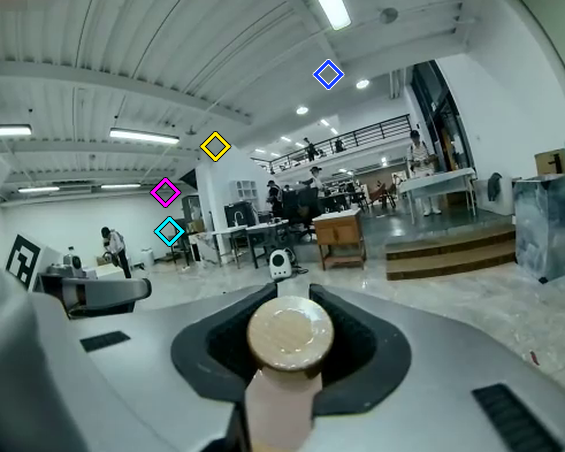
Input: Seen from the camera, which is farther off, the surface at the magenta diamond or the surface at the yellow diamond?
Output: That would be the surface at the magenta diamond.
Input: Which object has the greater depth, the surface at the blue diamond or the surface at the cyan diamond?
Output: The surface at the cyan diamond, by depth.
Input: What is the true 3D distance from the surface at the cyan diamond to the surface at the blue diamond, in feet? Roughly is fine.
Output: They're about 22 ft apart.
